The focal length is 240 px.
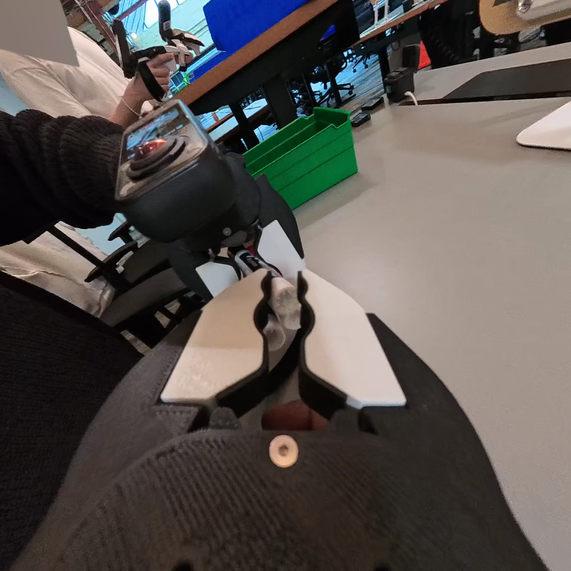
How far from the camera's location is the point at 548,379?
155mm

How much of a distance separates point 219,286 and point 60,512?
15.5 centimetres

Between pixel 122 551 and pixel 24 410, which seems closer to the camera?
pixel 122 551

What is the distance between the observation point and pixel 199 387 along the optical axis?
0.220ft

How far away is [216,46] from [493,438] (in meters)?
0.914

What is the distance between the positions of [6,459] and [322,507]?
266mm

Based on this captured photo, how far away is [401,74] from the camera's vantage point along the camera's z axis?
0.590m

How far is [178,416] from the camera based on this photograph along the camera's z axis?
6.0cm

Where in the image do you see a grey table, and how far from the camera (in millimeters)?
(432, 247), 267 millimeters

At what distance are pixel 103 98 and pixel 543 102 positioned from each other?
1.176m

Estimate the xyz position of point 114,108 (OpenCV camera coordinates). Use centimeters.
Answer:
(-59.5, -61.7, 83.5)

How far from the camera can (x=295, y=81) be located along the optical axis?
352.0 cm

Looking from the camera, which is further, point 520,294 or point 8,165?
point 8,165

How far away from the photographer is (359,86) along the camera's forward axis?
3970 millimetres

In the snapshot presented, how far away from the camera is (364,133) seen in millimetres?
590

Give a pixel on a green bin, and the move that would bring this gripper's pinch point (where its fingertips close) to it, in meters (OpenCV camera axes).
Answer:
(309, 160), offset (0.043, -0.218, 0.286)

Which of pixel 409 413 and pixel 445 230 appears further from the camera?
pixel 445 230

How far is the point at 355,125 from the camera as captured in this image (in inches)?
25.42

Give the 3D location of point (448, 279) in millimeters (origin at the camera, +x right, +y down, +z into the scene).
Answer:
(159, -5, 233)
